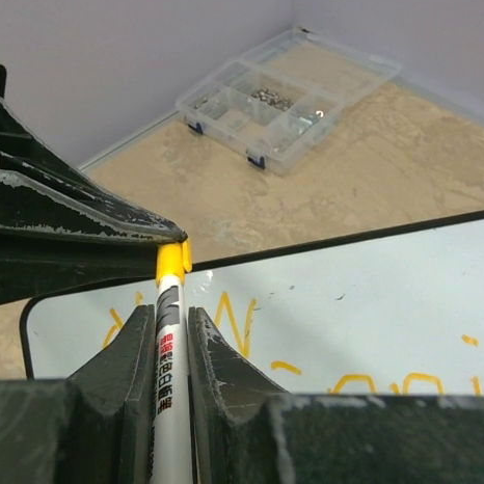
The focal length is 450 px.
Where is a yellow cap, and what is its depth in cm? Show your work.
Position in the image: (176, 256)
Edge pixels: (157, 264), (191, 260)
Size in the image = sqrt((191 - 157)^2 + (264 - 260)^2) = 34 px
Real size ≈ 1.4 cm
Depth = focal length * real size / size in the image = 450 * 1.4 / 34 = 18.5 cm
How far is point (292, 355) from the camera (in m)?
0.290
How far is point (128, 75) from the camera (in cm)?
67.4
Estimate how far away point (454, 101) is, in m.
0.600
